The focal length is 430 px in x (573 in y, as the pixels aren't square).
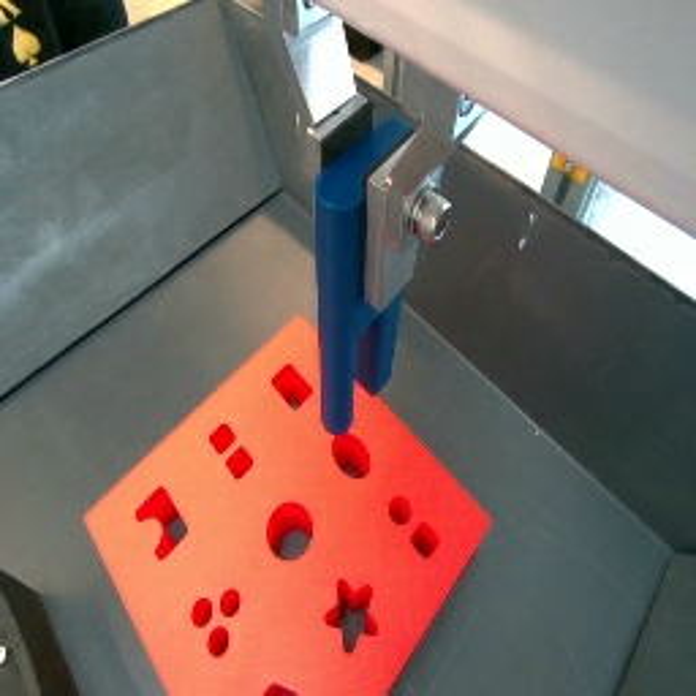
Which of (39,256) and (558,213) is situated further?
(39,256)

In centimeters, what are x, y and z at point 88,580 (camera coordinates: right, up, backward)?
(-21.4, -14.9, -35.8)

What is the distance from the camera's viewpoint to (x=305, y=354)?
407mm

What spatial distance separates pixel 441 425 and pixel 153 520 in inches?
10.69

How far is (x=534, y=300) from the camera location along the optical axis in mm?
395

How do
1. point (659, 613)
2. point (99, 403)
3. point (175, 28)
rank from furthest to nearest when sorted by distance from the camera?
1. point (175, 28)
2. point (99, 403)
3. point (659, 613)

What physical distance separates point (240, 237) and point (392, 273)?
454 mm

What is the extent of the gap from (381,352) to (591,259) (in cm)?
25.6

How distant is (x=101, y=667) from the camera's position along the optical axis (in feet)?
1.077

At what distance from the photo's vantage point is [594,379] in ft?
1.235

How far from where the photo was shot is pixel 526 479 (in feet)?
1.320

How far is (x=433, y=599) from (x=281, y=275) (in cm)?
33.0

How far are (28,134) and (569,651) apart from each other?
2.112 feet

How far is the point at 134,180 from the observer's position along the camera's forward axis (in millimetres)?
505

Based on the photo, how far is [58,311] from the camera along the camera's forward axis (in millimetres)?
464

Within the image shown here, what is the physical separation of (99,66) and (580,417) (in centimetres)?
59.6

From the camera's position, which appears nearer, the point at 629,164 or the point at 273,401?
the point at 629,164

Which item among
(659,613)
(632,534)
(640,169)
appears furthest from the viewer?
(632,534)

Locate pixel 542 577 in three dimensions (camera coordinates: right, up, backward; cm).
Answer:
(17.4, -14.8, -36.1)

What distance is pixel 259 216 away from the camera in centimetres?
57.7

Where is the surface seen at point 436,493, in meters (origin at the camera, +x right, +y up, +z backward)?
(0.078, -0.089, -0.345)

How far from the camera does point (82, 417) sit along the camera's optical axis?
0.431 metres
